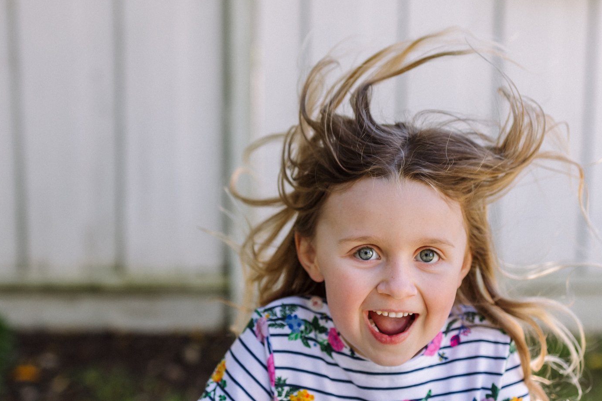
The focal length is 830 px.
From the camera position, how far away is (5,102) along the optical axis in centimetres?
415

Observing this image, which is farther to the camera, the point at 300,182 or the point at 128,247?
the point at 128,247

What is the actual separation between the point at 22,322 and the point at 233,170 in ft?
4.47

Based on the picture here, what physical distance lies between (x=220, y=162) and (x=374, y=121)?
2.87 m

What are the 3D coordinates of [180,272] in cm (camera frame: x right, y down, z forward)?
(-63, 37, 430)

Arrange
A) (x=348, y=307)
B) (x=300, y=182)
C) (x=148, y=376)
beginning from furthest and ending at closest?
(x=148, y=376)
(x=300, y=182)
(x=348, y=307)

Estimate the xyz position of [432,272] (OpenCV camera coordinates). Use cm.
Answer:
(19, 10, 120)

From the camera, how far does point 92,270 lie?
169 inches

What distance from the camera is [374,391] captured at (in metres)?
1.29

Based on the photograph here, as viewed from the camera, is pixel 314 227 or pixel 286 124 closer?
pixel 314 227

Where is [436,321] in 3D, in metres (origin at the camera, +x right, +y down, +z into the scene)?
(0.20, 0.18, 1.21)

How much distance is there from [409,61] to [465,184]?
2962mm

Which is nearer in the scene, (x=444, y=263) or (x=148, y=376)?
(x=444, y=263)

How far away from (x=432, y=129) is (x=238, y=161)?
281cm

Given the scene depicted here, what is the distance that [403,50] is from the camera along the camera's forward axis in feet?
4.78

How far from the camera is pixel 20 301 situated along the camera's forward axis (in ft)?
14.0

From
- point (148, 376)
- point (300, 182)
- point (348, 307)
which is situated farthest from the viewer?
point (148, 376)

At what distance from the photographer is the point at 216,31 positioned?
13.6 feet

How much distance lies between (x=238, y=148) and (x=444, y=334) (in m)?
2.88

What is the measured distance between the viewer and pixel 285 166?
1.45m

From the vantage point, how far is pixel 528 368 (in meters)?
1.36

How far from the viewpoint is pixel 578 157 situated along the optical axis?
430 cm

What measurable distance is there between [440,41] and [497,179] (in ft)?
9.63
